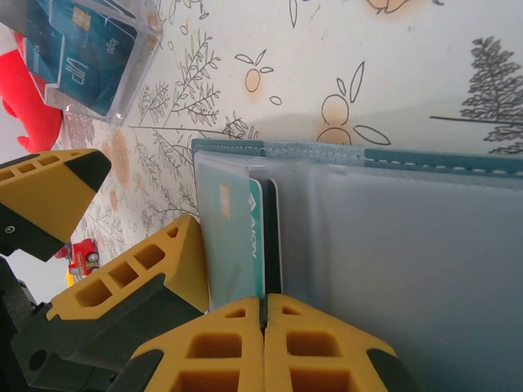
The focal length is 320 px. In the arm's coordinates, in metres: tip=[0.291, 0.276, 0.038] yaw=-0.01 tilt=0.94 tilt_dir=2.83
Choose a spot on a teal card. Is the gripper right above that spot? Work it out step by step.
Teal card: pixel (233, 237)
Spot straight below the gripper: (299, 296)
Gap right in the picture ≈ -0.023 m
Gap up in the picture ≈ 0.015 m
Picture right, in the arm's axes = (cos(yaw), sin(yaw)) = (cos(-0.01), sin(-0.01)) = (1.000, -0.010)
Picture up, in the arm's axes = (-sin(yaw), cos(yaw)) = (0.010, 1.000)
Move = gap right × picture right + gap up × picture up = -0.023 × (1.000, -0.010) + 0.015 × (0.010, 1.000) = (-0.023, 0.015) m
Target = tip + move = (0.291, 0.276) + (-0.023, 0.015) = (0.268, 0.291) m
Length of the move = √((-0.023)² + 0.015²) = 0.027 m
Lined up (within 0.02 m)? 0.027 ≥ 0.02, so no
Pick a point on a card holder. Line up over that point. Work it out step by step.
Card holder: pixel (409, 270)
Spot straight below the gripper: (299, 296)
Gap right in the picture ≈ 0.033 m
Gap up in the picture ≈ 0.019 m
Picture right, in the arm's axes = (cos(yaw), sin(yaw)) = (cos(-0.01), sin(-0.01)) = (1.000, -0.010)
Picture up, in the arm's axes = (-sin(yaw), cos(yaw)) = (0.010, 1.000)
Move = gap right × picture right + gap up × picture up = 0.033 × (1.000, -0.010) + 0.019 × (0.010, 1.000) = (0.033, 0.019) m
Target = tip + move = (0.291, 0.276) + (0.033, 0.019) = (0.324, 0.295) m
Length of the move = √(0.033² + 0.019²) = 0.038 m
Lined up before moving (within 0.02 m)? 0.038 ≥ 0.02, so no
